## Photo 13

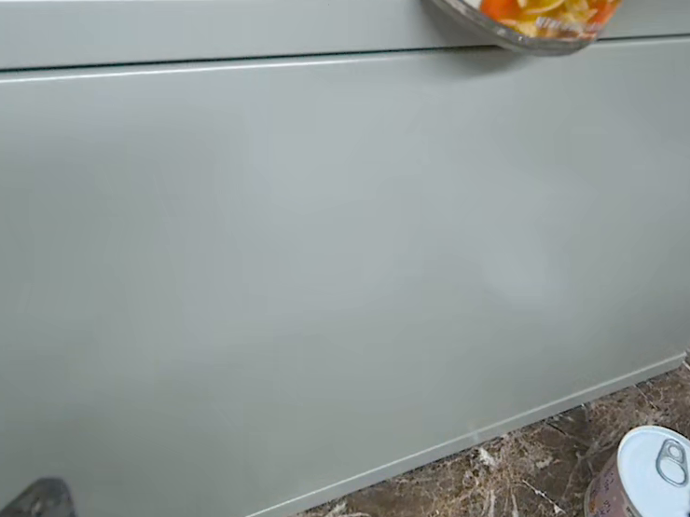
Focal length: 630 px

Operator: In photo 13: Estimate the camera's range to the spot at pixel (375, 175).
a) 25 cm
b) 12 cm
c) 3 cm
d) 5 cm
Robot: a
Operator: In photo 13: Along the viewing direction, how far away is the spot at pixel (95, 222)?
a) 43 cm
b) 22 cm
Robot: b
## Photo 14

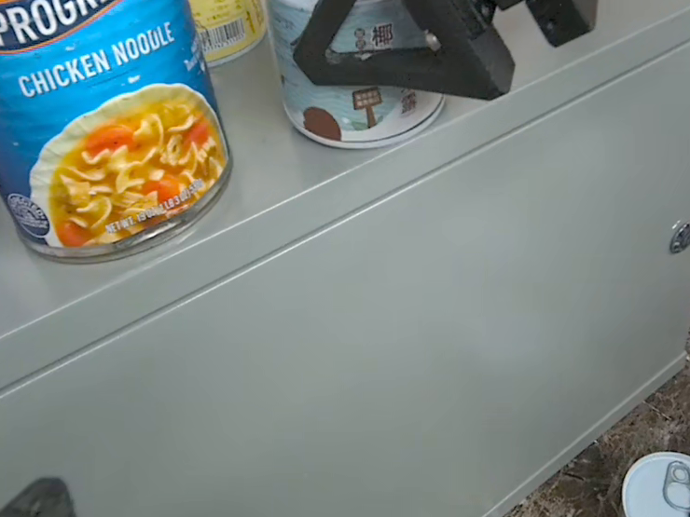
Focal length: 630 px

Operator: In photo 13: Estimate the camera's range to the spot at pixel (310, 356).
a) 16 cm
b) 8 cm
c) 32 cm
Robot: c
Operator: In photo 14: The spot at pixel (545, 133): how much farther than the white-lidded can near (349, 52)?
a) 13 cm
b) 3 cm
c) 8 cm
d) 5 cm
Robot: c
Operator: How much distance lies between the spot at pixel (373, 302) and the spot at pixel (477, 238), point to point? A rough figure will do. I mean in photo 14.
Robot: 6 cm
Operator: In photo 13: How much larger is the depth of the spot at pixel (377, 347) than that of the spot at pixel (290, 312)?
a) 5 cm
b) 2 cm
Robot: a
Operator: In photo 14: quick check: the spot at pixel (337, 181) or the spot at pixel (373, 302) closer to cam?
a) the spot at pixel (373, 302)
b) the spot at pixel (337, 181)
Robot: b
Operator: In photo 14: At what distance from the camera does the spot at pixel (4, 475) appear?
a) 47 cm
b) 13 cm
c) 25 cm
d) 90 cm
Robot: c
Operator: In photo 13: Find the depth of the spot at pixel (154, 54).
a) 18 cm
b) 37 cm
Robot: a
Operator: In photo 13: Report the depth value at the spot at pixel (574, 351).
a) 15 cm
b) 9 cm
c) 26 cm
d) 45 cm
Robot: d
